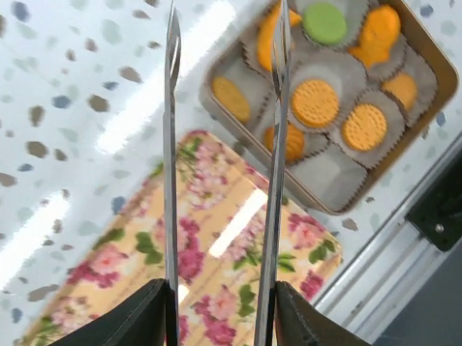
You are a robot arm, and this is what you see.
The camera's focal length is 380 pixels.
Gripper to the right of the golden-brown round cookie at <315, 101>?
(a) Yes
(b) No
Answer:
b
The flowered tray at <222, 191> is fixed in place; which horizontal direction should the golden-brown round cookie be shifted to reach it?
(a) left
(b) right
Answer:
a
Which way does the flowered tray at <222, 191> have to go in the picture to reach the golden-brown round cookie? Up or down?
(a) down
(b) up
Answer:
b
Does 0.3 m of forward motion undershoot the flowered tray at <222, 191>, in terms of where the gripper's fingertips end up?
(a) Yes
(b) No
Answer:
b
